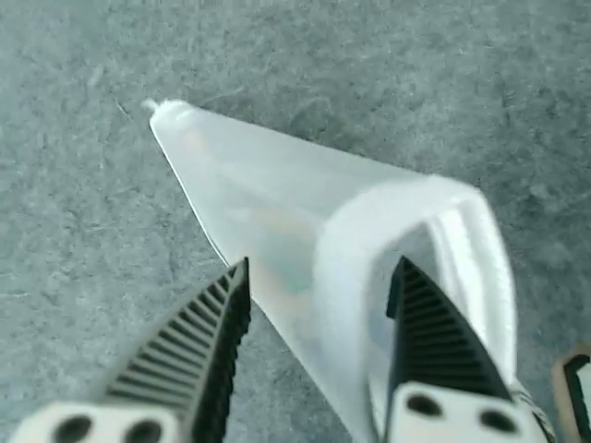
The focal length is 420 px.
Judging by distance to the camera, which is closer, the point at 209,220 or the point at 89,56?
the point at 209,220

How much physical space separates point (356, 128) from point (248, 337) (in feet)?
0.585

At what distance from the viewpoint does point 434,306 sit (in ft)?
0.341

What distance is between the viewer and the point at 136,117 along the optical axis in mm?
351

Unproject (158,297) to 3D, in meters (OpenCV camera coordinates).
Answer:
(-0.103, 0.055, 0.312)

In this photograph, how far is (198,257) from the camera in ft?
1.037

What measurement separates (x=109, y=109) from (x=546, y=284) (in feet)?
1.191

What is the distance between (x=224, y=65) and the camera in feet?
1.160

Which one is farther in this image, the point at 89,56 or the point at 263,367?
the point at 89,56

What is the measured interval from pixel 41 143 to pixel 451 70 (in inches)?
13.54

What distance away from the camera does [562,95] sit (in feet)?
1.033

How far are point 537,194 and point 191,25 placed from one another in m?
0.312

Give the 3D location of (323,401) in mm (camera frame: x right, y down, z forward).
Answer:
(19, 119, 279)

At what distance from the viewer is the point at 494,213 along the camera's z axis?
300mm

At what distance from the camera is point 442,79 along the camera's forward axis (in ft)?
1.080

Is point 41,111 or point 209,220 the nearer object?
point 209,220

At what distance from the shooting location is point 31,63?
37.7 cm

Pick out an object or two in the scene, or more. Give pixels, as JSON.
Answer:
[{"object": "translucent pouch", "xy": [277, 204]}]
